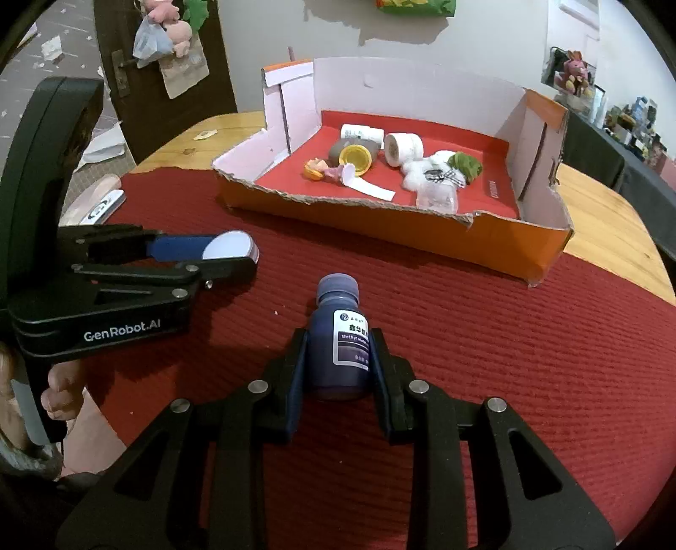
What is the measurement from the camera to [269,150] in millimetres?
260

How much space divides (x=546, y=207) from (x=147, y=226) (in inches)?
15.13

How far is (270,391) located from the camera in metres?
0.075

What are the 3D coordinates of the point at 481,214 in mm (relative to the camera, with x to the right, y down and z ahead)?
(75, -29, 119)

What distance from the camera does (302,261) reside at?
0.597 ft

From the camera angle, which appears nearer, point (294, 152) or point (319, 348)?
point (319, 348)

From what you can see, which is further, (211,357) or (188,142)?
(188,142)

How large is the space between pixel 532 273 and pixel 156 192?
0.418m

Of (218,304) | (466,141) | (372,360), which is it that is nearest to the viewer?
(372,360)

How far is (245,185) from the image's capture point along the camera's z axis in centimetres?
17.7

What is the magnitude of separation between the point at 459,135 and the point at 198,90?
1.524 meters

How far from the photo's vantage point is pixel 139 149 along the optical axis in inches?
35.29

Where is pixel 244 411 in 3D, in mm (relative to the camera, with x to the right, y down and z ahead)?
(-27, 41, 65)

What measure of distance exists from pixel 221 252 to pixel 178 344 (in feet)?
0.227

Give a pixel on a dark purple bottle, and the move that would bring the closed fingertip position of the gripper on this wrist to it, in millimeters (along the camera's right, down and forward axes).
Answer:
(340,339), offset (1, -9, -29)

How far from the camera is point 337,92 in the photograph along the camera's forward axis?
291 millimetres

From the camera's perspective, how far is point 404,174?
24.0 cm

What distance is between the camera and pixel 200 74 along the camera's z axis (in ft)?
3.394
